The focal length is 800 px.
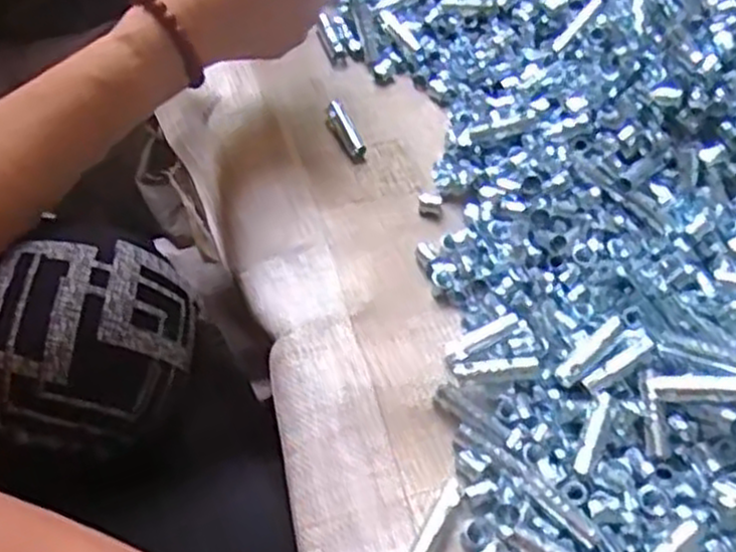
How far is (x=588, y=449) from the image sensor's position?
0.37 meters

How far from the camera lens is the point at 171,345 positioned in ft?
1.26

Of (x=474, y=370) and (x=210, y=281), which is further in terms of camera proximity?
(x=210, y=281)

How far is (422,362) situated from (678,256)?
0.468 ft

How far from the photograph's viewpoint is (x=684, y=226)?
17.06 inches

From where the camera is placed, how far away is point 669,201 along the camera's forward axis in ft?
1.44

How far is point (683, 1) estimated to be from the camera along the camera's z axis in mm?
448

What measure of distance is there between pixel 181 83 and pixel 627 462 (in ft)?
0.95

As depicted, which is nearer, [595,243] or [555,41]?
[595,243]

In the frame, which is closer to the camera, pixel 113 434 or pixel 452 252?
pixel 113 434

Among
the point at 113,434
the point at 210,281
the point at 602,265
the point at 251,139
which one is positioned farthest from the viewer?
the point at 210,281

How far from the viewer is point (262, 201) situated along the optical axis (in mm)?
462

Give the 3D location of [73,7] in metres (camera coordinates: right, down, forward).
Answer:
(-0.229, -0.209, 0.593)

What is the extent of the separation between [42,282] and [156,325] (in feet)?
0.18

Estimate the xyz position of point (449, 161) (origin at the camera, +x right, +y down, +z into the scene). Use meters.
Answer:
(0.048, -0.069, 0.482)

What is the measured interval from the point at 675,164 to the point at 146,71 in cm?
28.4

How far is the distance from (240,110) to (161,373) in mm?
190

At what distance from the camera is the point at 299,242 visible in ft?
1.45

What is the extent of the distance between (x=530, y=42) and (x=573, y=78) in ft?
0.16

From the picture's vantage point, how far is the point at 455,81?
516 mm

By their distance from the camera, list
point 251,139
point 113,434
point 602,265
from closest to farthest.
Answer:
point 113,434
point 602,265
point 251,139

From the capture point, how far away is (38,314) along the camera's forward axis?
0.34 meters

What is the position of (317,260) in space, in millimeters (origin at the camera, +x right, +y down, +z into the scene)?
(-28, -8, 434)
